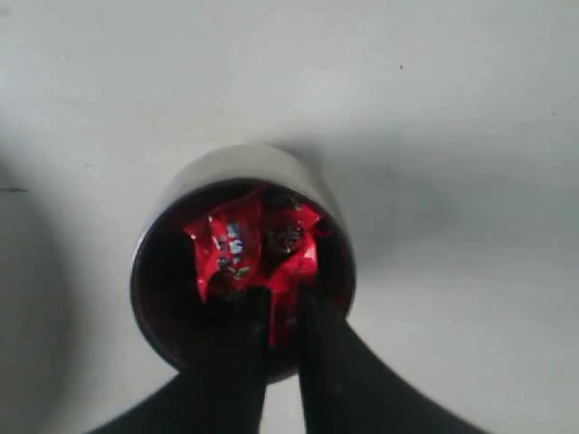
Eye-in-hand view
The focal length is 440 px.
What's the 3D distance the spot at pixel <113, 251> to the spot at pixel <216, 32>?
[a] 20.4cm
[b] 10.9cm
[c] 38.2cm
b
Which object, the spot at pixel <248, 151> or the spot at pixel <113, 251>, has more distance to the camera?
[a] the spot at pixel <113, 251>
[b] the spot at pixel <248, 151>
a
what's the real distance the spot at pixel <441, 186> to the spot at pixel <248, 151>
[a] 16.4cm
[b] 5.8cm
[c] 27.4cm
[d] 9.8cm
d
